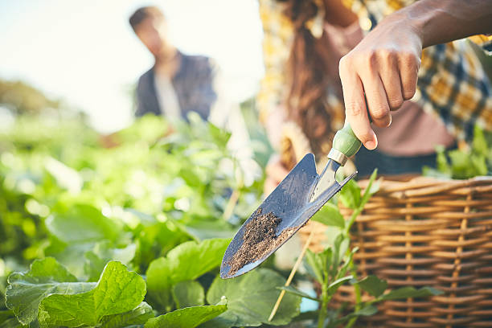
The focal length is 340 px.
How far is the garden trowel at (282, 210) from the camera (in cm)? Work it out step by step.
Opposite edges: (220, 274), (359, 140)
True span ≈ 25.2 cm
Span in pixels = √((359 - 220)² + (274 - 140)²) = 193 px
Distance = focal length · true span / span in pixels = 340 · 25.2 / 193 = 44.4 cm
